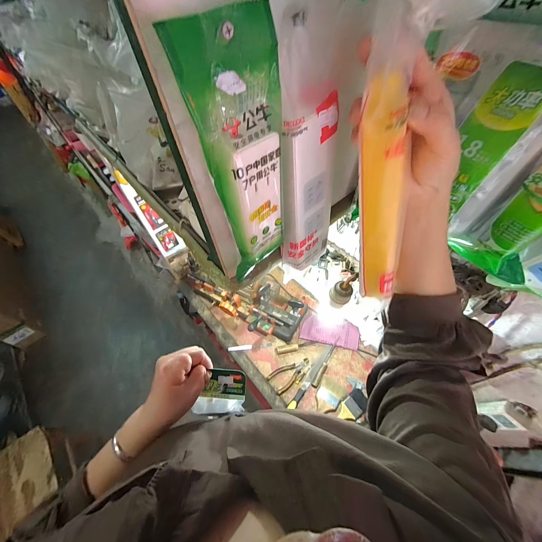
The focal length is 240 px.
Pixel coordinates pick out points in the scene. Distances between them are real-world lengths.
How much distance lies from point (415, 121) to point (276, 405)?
2.672 feet

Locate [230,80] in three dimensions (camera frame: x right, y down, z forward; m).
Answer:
(-0.023, -0.108, 0.139)

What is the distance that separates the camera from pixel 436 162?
20.4 cm

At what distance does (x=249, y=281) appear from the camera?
305 mm

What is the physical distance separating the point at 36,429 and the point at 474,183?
5.355ft

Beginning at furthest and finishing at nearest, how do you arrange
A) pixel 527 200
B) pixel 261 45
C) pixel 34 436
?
pixel 34 436
pixel 527 200
pixel 261 45

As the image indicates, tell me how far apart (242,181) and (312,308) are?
0.811 meters

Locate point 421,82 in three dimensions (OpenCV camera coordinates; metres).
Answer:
(0.121, -0.152, 0.197)

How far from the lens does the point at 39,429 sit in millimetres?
1042

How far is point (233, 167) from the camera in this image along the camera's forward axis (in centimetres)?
16.2

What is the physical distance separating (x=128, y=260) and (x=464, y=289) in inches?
88.03

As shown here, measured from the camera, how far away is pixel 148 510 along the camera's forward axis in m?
0.162

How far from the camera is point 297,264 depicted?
30.2cm

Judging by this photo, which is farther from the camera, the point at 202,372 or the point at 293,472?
the point at 202,372

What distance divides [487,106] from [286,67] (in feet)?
0.775

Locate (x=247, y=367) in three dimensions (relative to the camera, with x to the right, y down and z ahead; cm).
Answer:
(-8.4, 33.7, 85.4)

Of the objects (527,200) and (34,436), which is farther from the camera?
(34,436)

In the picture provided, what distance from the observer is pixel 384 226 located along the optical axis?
0.214m

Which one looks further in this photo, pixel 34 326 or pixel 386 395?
pixel 34 326

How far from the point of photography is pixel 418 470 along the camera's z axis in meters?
0.202

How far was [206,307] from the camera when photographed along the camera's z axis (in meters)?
1.001

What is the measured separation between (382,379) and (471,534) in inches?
6.02

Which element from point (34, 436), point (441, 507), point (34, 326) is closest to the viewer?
point (441, 507)
